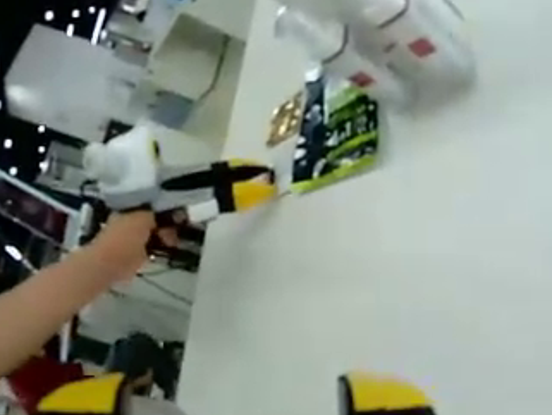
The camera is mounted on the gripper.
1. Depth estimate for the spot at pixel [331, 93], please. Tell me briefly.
Looks like 36.0 centimetres.
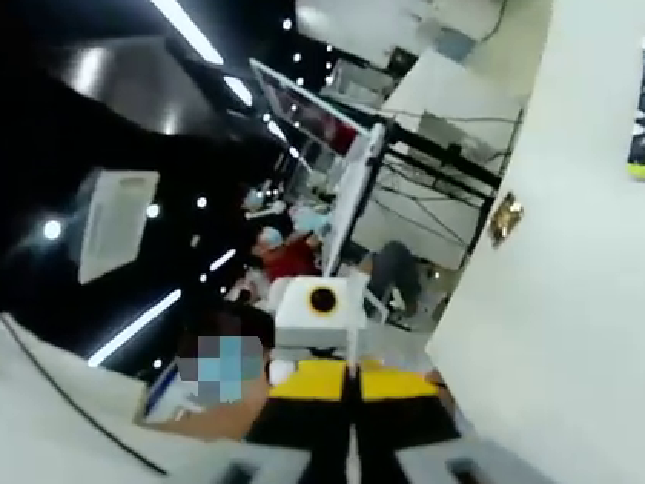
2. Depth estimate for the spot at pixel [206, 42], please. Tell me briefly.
Looks like 236.4 centimetres.
